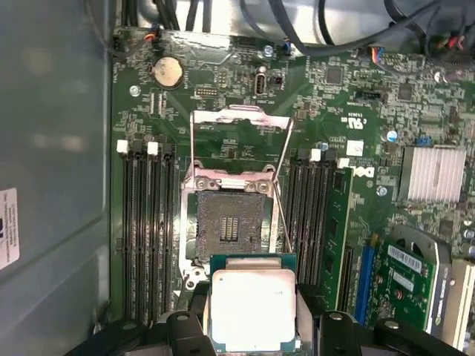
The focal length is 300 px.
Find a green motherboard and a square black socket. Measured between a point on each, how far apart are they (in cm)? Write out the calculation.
Green motherboard: pixel (356, 133), depth ≈ 22.9 cm
Square black socket: pixel (226, 231), depth ≈ 22.9 cm
Difference in the image plane ≈ 12.7 cm
Depth difference = 22.9 - 22.9 = 0.0 cm
Distance = √(difference in the image plane² + depth difference²) = √(12.7² + 0.0²) = 12.7 cm
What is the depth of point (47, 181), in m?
0.140
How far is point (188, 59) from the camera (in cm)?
21.3
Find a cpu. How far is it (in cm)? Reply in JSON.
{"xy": [252, 307], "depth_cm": 14.8}
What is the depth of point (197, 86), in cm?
21.6
